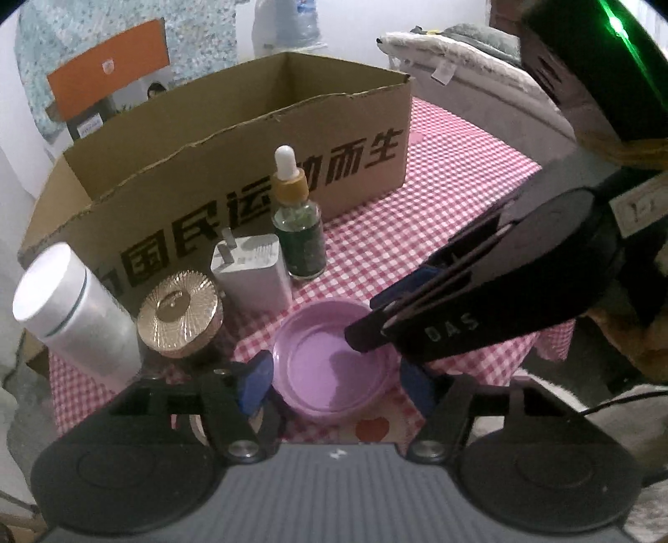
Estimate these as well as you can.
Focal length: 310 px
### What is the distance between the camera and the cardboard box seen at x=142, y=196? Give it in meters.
0.150 m

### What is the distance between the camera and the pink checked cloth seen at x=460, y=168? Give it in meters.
0.313 m

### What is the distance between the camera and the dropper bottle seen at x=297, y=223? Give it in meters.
0.192 m

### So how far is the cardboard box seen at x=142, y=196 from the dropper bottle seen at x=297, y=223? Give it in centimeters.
9.8 cm

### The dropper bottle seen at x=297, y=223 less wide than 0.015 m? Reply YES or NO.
NO

